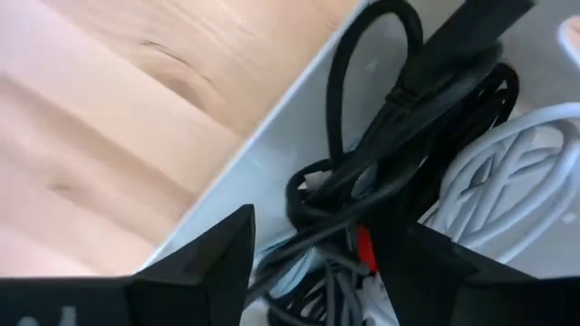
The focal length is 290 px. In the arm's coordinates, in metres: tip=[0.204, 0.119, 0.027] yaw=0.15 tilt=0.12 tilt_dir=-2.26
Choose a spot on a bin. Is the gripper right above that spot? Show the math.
Bin: pixel (273, 154)
Where the gripper would land: (316, 214)
Gap right in the image ~ -0.022 m
Gap up in the image ~ 0.005 m
Image right, in the arm's axes = (cos(yaw), sin(yaw)) = (cos(0.15), sin(0.15)) = (0.989, 0.149)
Image up, in the arm's axes = (-sin(yaw), cos(yaw)) = (-0.149, 0.989)
Move = gap right * image right + gap up * image up = -0.022 * (0.989, 0.149) + 0.005 * (-0.149, 0.989) = (-0.023, 0.002) m
Target = tip + move = (0.204, 0.119) + (-0.023, 0.002) = (0.181, 0.121) m
Distance to move = sqrt((-0.023)**2 + 0.002**2) = 0.023 m
Lined up (within 0.02 m)? 0.023 >= 0.02, so no
